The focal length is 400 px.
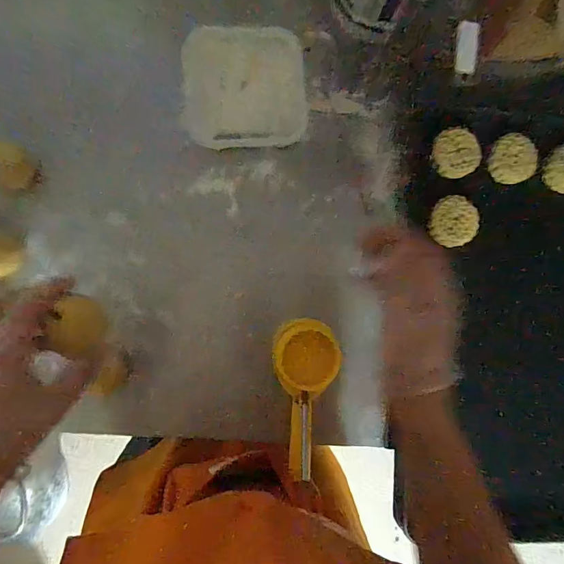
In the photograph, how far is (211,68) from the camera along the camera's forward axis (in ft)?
1.826

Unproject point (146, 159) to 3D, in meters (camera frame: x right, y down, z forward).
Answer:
(-0.190, -0.172, 0.575)

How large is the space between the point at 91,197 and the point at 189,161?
144mm

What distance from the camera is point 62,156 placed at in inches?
21.89

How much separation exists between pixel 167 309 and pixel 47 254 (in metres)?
0.172

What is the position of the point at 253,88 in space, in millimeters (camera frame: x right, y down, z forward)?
(-40, -272, 572)

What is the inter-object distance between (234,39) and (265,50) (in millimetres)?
43

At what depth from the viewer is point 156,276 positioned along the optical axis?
23.13 inches

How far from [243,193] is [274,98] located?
14.1 cm

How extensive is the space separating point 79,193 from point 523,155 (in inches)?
24.40

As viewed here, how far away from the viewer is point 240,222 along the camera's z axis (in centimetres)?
61.0

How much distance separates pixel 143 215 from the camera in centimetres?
58.1

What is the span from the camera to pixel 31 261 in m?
0.542

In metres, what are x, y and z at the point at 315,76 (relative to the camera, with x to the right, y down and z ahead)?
(0.049, -0.296, 0.583)

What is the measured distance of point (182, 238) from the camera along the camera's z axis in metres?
0.595

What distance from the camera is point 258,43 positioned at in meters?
0.551

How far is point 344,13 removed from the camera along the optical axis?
0.549m

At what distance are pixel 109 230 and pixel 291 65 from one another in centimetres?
34.4
